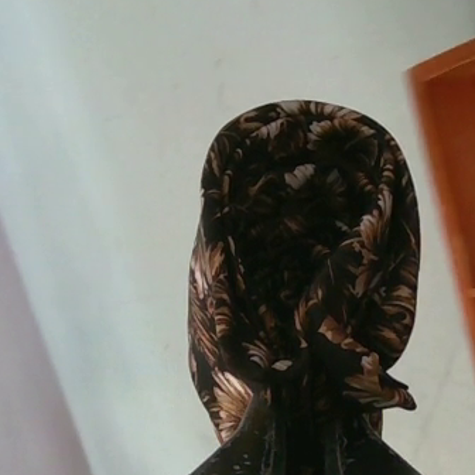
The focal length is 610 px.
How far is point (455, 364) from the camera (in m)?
0.322
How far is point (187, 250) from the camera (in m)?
0.487
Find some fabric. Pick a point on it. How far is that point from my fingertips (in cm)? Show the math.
Where the fingertips would meet: at (307, 392), depth ~ 14.9 cm
Fabric: at (303, 347), depth ~ 12.5 cm
Forward = object depth - fingertip depth = 12.5 - 14.9 = -2.4 cm
Right of the fingertips ~ -0.1 cm
Down from the fingertips ~ -1.2 cm
Straight-line distance = sqrt(forward**2 + right**2 + down**2) = sqrt((-2.4)**2 + (-0.1)**2 + (-1.2)**2) = 2.7 cm
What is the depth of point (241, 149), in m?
0.144
